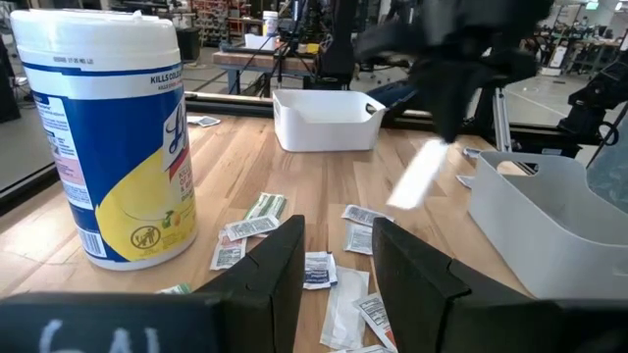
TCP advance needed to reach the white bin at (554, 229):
144mm
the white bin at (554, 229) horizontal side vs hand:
right
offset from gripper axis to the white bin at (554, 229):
right by 194mm / down by 78mm
